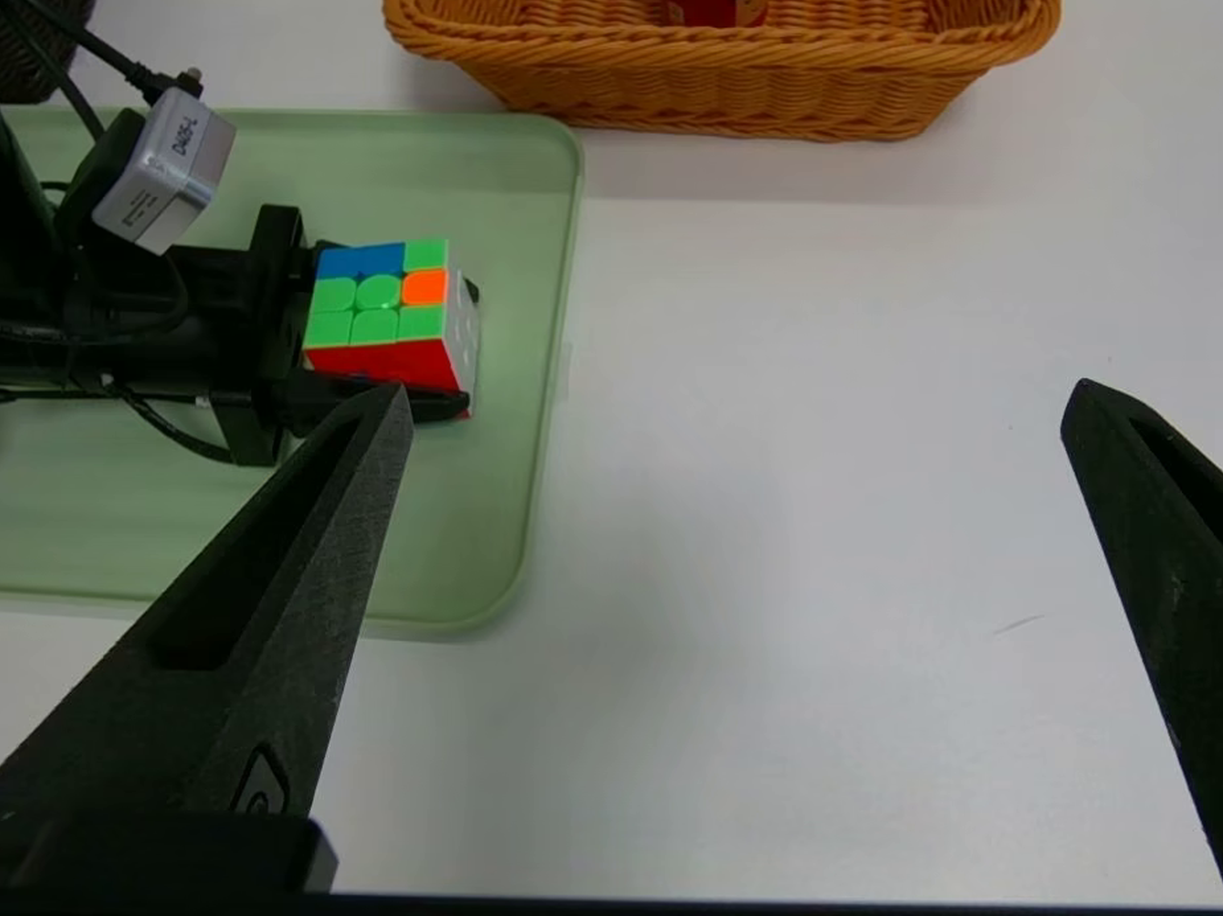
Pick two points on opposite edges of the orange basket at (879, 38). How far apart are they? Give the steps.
Real size ≈ 26.4 cm
Opposite edges: (413, 52), (1033, 52)
Size in the image = 1033 - 413 = 620 px
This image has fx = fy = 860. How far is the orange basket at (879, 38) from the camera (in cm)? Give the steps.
Depth = focal length × real size / size in the image = 860 × 26.4 / 620 = 36.6 cm
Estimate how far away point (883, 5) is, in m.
0.48
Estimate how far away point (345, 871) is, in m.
0.32
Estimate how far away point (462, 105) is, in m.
0.47
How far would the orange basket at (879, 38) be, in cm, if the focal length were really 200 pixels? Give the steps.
Depth = focal length × real size / size in the image = 200 × 26.4 / 620 = 8.5 cm
